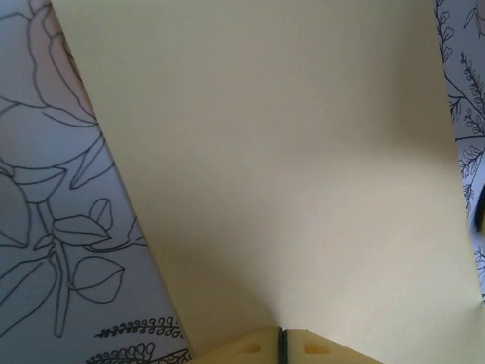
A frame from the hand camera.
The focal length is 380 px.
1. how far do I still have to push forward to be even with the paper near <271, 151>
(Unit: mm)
16 millimeters.
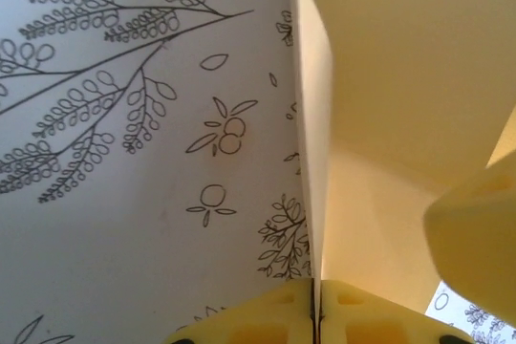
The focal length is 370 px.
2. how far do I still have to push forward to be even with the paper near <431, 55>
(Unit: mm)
29 millimeters.
